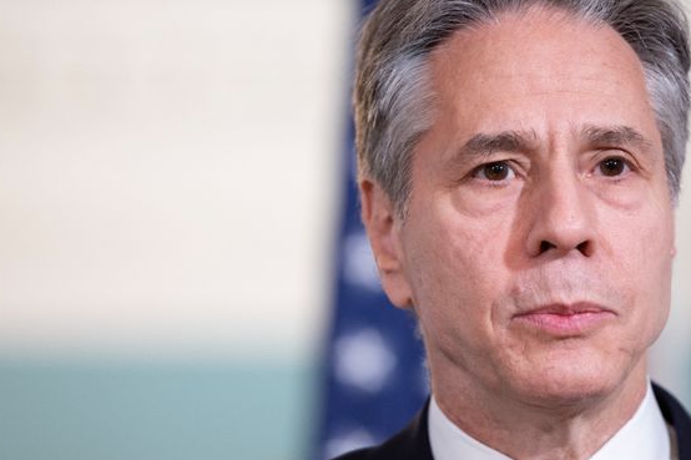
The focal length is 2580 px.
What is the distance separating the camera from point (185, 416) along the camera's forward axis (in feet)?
27.7

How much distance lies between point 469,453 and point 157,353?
439 centimetres

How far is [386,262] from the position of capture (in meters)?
4.50

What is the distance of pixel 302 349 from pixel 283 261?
302 mm

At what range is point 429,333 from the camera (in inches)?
165

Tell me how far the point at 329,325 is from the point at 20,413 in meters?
1.27

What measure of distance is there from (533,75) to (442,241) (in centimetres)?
29

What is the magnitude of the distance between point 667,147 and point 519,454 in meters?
0.59

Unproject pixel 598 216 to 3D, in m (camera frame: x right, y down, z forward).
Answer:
(0.38, -0.02, 3.86)

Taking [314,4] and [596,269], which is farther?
[314,4]

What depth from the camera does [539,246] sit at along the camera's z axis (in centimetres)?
378

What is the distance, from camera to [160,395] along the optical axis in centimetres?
846

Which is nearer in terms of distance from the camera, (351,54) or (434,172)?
(434,172)

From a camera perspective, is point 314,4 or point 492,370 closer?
point 492,370

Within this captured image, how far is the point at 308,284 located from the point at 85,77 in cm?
103

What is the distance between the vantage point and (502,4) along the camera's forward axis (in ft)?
13.7

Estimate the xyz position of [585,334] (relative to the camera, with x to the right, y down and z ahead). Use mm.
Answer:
(351, 153, 3769)

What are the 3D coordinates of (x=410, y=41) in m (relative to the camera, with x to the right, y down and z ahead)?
(0.11, -0.31, 4.30)

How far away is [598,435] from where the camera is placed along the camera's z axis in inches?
159

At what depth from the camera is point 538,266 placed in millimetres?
3775

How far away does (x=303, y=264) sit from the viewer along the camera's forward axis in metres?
8.57
